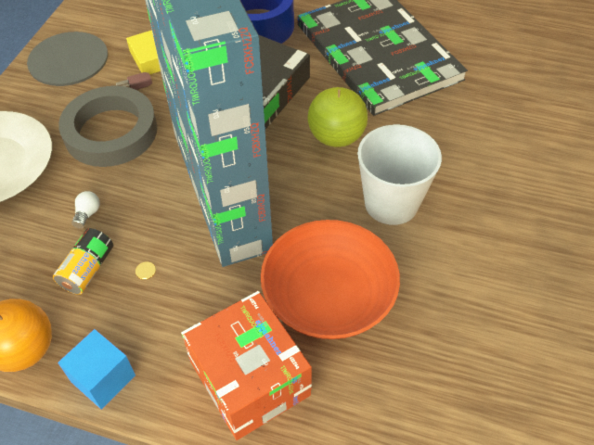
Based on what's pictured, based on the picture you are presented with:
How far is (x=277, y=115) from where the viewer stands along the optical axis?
839 mm

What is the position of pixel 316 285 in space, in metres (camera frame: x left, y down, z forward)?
(-0.019, 0.063, 0.692)

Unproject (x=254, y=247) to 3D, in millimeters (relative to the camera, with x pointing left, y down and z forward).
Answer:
(43, 26, 703)

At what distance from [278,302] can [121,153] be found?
269mm

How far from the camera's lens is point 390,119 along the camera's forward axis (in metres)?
0.836

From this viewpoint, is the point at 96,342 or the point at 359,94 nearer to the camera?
the point at 96,342

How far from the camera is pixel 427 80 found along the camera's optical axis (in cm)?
85.4

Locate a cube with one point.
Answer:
(97, 368)

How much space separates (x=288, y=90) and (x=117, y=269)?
30.2cm

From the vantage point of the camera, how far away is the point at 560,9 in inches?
37.83

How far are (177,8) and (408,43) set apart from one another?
17.93 inches

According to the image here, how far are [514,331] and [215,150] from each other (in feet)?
1.107

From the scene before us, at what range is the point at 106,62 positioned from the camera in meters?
0.904

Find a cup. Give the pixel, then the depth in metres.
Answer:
(399, 166), 0.753 metres

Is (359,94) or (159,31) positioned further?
(359,94)

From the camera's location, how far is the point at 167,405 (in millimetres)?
622

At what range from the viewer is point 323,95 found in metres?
0.775

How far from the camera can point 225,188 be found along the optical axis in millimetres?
614

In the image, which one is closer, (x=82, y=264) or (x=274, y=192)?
(x=82, y=264)
